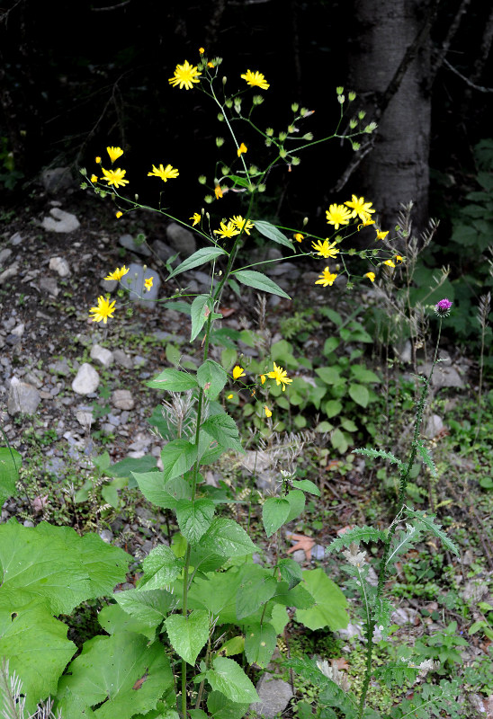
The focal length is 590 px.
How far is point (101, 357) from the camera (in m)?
3.36
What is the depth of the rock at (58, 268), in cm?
365.8
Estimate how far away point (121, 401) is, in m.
3.23
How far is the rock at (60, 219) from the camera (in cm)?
390.0
